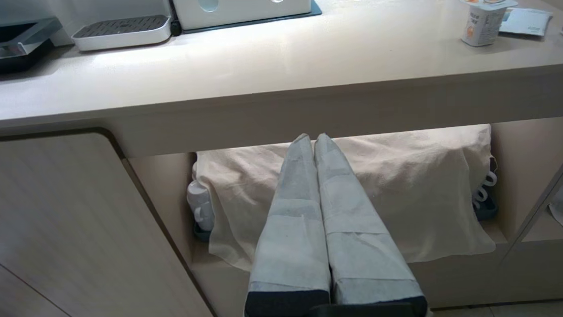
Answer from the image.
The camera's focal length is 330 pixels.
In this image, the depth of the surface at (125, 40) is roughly 64.5 cm.
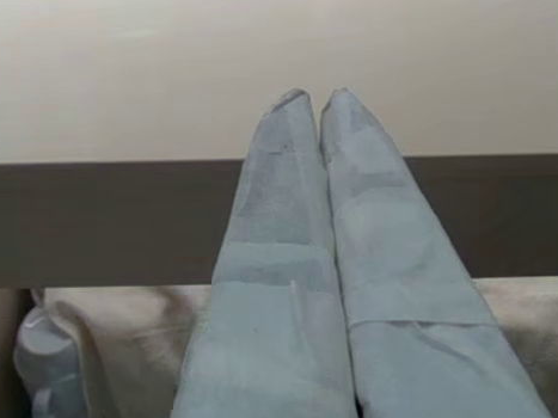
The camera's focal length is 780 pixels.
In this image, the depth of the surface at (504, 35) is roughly 44.0 cm.
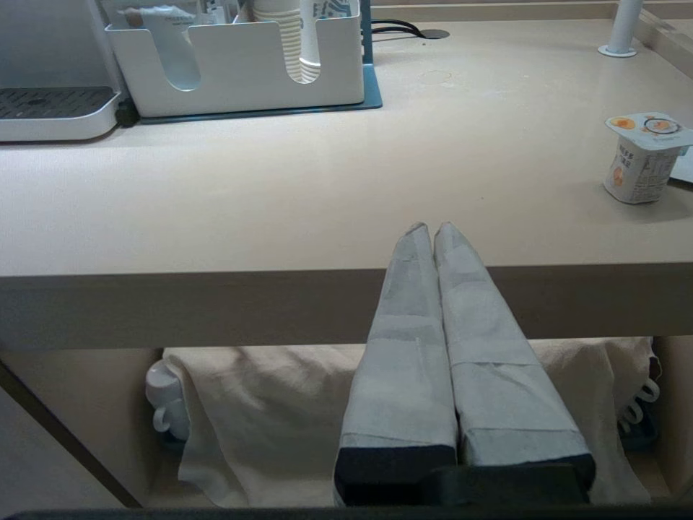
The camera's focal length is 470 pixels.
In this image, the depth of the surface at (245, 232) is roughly 41.0 cm.
